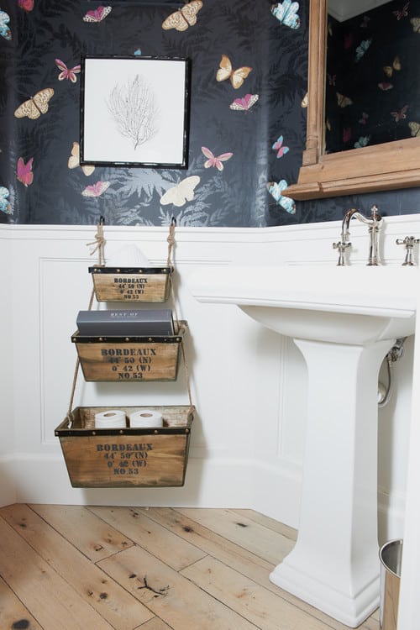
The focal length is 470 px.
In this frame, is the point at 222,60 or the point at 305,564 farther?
the point at 222,60

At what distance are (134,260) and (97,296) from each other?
0.18 metres

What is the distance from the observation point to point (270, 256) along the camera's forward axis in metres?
1.72

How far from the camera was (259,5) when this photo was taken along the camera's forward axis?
168 cm

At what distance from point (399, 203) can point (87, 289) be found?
1113mm

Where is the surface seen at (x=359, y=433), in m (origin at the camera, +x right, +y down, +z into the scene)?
(0.39, 0.31, 1.24)

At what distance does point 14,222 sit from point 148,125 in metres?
0.61

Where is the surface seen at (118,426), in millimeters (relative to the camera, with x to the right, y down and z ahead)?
(-312, 378, 1596)

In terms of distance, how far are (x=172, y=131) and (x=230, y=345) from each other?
0.82 metres

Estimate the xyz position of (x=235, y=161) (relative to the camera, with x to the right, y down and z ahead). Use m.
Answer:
(0.09, -0.57, 1.73)

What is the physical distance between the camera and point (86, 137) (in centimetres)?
172

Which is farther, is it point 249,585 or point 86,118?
point 86,118

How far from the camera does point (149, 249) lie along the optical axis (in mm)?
1731

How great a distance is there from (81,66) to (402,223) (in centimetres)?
125

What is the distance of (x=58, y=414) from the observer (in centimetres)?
181

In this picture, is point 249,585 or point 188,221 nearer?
point 249,585

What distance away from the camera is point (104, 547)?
60.0 inches

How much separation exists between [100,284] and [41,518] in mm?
884

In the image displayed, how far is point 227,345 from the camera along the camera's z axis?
1.78 metres

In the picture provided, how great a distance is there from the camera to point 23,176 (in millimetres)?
1756

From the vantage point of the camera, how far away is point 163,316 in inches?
61.1
